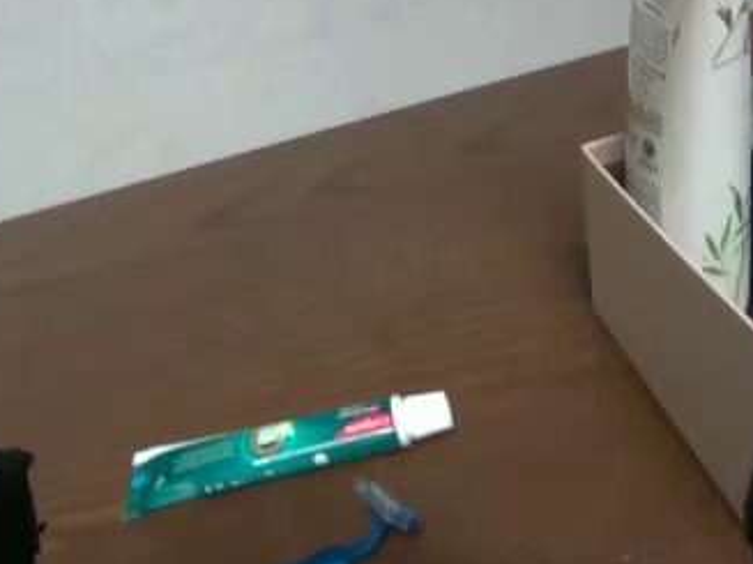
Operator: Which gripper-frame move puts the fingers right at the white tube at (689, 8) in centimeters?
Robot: Move 10 cm right, 3 cm up and 17 cm forward.
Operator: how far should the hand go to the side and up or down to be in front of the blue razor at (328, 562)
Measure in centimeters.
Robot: Needs 2 cm left and 17 cm down to point at the blue razor at (328, 562).
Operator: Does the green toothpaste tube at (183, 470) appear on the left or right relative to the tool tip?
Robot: Hmm, left.
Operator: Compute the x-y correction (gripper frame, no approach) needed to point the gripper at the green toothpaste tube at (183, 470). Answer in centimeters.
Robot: To line the gripper up with the green toothpaste tube at (183, 470) in its own frame, it should move 8 cm left and 17 cm down.
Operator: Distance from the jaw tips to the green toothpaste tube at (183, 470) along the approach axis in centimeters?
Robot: Close to 17 cm.
